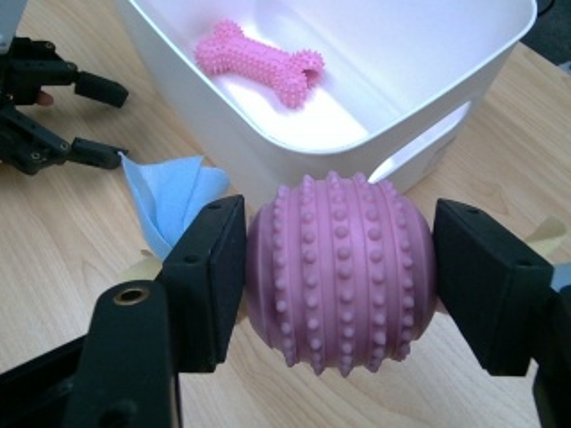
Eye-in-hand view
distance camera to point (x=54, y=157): 295 mm.
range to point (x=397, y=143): 190 mm.
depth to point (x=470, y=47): 251 mm.
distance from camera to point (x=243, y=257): 99 mm.
